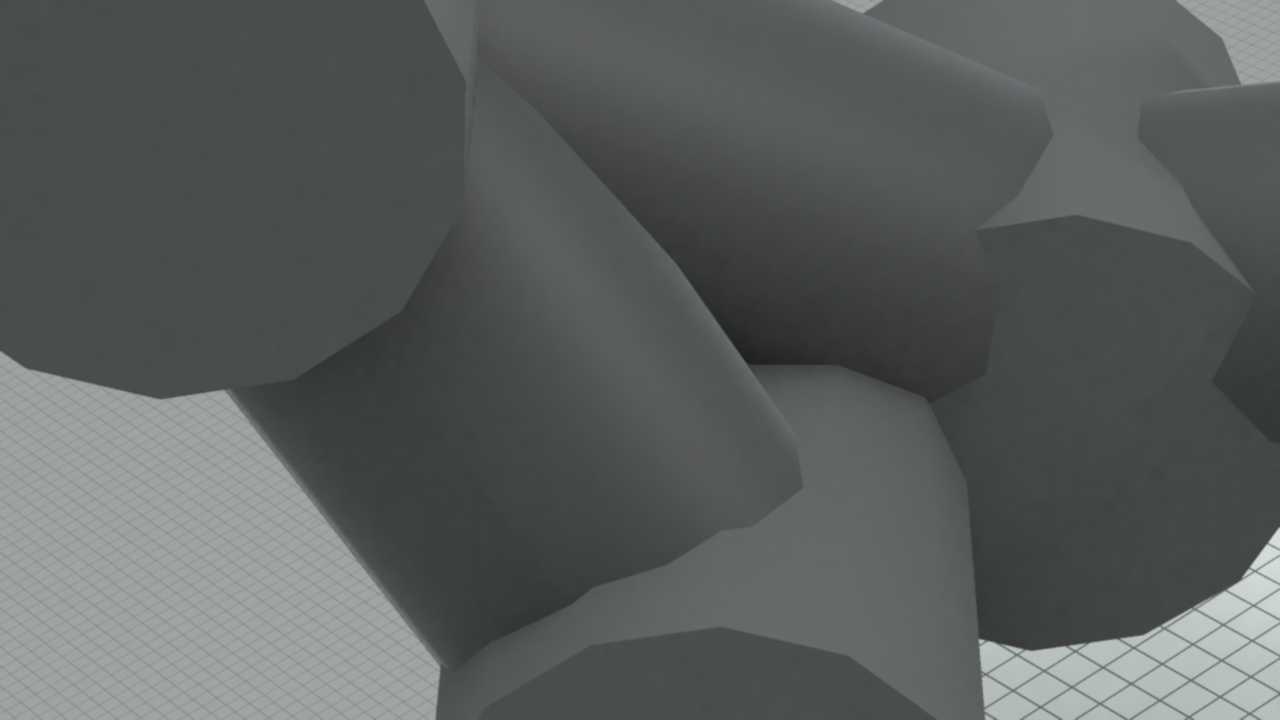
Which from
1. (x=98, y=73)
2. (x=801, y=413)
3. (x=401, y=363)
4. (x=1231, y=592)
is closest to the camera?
(x=98, y=73)

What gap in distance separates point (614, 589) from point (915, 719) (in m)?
0.058

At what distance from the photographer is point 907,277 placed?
0.829 m

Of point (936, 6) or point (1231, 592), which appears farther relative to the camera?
point (1231, 592)

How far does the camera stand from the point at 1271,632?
1.000 m

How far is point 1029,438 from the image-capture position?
86.3cm

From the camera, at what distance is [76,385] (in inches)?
98.69

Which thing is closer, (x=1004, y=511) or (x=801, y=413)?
(x=801, y=413)

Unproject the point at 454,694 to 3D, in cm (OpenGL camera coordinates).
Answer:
(-3.4, -6.1, -79.1)

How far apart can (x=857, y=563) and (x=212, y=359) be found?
0.428 ft

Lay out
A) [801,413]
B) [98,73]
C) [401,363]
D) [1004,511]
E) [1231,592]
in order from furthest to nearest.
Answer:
[1231,592] → [1004,511] → [801,413] → [401,363] → [98,73]

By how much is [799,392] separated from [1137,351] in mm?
72

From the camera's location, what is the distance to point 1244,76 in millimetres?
2566

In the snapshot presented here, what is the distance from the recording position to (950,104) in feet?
2.754

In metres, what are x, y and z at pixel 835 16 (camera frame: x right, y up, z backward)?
(0.037, 0.066, -0.830)

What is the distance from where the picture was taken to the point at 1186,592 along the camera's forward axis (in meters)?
0.883

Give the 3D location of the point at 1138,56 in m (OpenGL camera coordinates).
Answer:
(0.103, 0.063, -0.900)

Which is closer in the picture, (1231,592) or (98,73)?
(98,73)

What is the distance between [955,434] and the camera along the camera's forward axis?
86.3 centimetres

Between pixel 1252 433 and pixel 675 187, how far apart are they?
146 millimetres

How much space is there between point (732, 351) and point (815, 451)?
2.6cm

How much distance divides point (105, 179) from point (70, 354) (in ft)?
0.115

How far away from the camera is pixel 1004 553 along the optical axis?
34.58 inches
